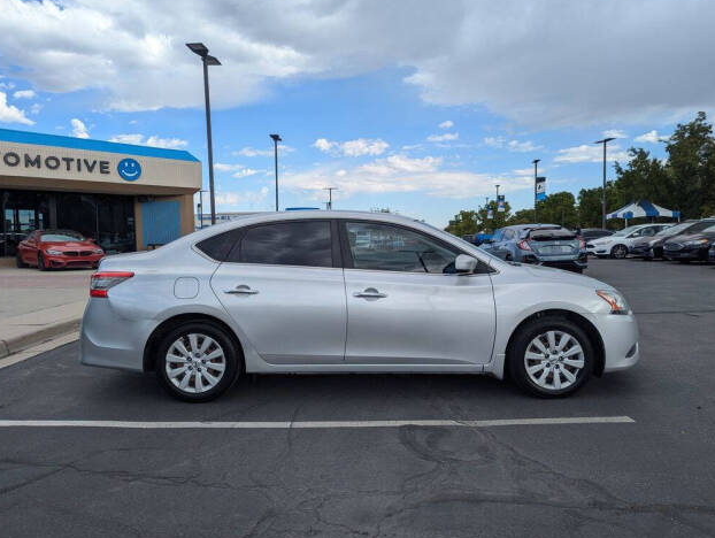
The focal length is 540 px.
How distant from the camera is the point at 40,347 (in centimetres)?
696

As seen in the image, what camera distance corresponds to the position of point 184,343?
452 cm

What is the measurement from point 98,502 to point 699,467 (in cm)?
347

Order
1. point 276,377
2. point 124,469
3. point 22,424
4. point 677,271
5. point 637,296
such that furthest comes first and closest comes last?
point 677,271 → point 637,296 → point 276,377 → point 22,424 → point 124,469

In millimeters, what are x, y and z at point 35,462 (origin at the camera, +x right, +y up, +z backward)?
(-2055, -1235, -3475)

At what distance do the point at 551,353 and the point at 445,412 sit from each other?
1038 mm

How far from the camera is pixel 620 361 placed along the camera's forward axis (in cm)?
461

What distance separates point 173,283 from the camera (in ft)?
14.8

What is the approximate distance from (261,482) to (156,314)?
1.90 meters

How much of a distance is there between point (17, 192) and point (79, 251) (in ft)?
27.2

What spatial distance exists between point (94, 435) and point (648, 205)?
3600 cm

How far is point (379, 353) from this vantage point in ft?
14.6

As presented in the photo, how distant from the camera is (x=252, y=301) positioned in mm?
4434

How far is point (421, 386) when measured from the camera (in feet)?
16.4

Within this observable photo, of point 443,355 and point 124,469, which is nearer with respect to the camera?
point 124,469

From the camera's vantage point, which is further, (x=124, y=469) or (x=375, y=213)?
(x=375, y=213)

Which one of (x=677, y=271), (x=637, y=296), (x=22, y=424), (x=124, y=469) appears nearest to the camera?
(x=124, y=469)

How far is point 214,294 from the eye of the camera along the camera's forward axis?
445 cm

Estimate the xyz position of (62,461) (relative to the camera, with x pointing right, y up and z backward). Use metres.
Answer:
(-1.89, -1.23, -3.49)

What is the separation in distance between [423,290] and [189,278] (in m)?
1.94

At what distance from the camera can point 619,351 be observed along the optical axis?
4599 mm

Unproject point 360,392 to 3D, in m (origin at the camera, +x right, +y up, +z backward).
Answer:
(0.03, -1.10, -4.87)

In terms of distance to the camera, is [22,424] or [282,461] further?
[22,424]
